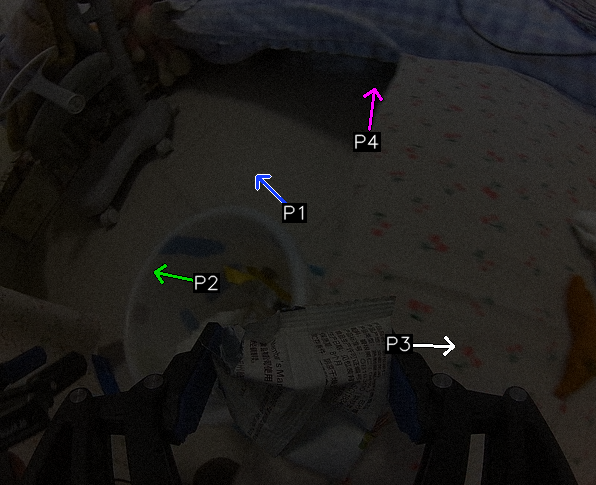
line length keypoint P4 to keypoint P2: 0.865 m.
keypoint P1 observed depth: 0.679 m.
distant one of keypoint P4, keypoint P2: Keypoint P4.
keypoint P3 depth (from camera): 0.112 m.
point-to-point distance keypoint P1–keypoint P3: 0.648 m.
